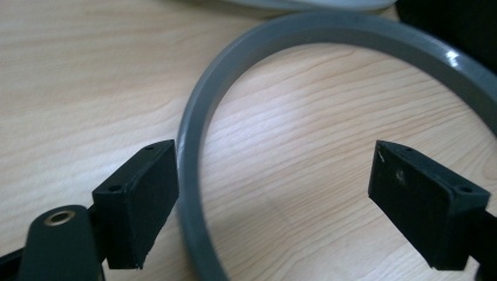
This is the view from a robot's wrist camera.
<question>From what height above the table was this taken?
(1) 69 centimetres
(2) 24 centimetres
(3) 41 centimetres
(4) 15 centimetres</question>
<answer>4</answer>
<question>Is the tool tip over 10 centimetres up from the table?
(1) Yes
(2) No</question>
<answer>2</answer>
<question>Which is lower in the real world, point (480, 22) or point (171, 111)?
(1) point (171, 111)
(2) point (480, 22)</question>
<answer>1</answer>
